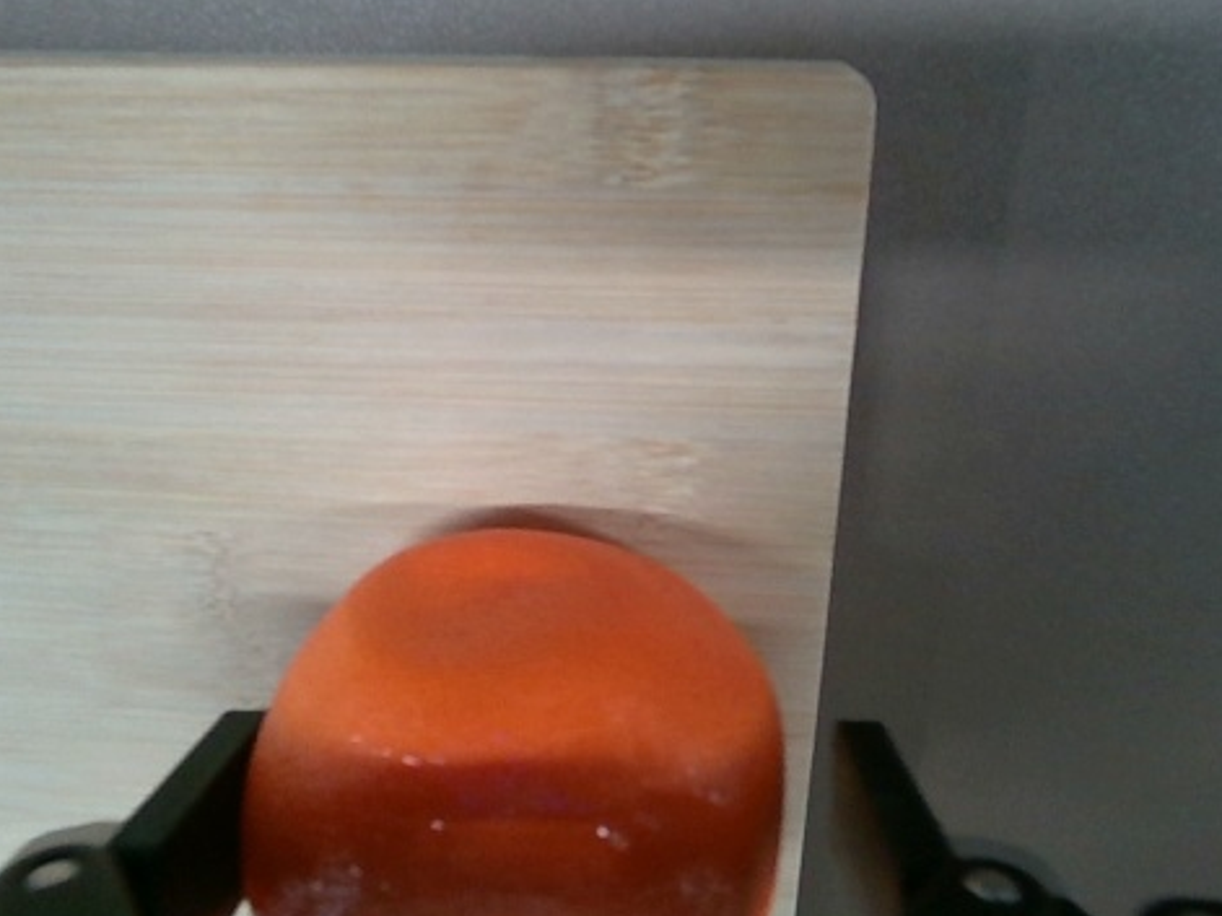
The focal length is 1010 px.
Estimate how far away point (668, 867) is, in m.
0.119
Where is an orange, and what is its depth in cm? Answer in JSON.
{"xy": [515, 777], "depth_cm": 11.8}
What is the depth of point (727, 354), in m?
0.149
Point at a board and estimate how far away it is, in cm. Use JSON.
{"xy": [156, 343], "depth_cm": 15.4}
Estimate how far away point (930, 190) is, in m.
0.152
